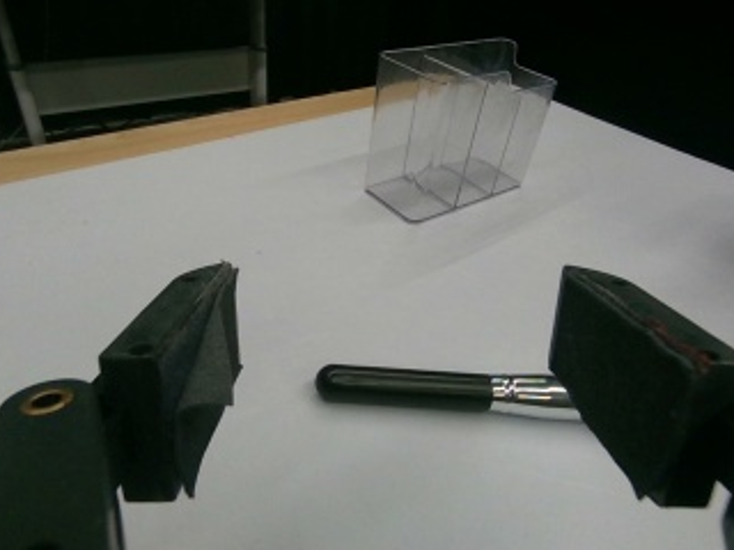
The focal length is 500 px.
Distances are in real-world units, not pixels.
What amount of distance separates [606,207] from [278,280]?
28.0 centimetres

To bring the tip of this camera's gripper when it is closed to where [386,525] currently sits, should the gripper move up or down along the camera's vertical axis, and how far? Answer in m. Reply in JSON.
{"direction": "down", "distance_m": 0.087}

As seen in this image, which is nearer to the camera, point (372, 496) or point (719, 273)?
point (372, 496)

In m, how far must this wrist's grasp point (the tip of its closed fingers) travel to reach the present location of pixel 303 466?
0.118

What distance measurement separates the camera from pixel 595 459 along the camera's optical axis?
0.223 metres

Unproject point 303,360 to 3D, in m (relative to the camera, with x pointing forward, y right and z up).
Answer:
(0.247, -0.032, -0.043)

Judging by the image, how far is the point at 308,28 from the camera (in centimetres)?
178.8

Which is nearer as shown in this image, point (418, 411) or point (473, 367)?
point (418, 411)

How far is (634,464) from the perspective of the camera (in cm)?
7.9

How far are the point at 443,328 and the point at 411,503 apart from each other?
0.103 meters

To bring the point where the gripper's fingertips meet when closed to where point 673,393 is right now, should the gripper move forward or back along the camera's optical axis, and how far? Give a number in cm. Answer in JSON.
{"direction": "back", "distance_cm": 4.4}

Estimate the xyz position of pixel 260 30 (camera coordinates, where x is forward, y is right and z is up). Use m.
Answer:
(1.660, -0.361, 0.824)

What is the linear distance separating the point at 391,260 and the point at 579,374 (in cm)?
23.1

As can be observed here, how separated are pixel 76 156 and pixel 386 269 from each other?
0.300 meters

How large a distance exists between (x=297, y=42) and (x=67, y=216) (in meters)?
1.689

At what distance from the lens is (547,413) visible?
240mm

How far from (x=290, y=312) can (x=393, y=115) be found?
15.3 centimetres

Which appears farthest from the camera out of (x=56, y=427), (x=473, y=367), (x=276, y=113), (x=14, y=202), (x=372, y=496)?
(x=276, y=113)

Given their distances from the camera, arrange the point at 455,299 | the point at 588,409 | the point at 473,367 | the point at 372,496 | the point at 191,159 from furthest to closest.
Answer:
1. the point at 191,159
2. the point at 455,299
3. the point at 473,367
4. the point at 372,496
5. the point at 588,409

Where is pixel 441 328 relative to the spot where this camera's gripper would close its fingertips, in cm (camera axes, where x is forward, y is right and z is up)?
(16.3, 3.6, -2.2)

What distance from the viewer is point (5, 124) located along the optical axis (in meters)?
1.411

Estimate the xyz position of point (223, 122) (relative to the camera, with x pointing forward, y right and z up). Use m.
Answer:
(0.509, -0.149, 0.158)

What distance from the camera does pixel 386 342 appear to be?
26.3 centimetres

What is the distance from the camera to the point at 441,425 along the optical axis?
0.228m

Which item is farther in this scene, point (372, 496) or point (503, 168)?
point (503, 168)

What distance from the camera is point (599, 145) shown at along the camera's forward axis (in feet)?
1.688

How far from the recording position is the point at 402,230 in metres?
0.349
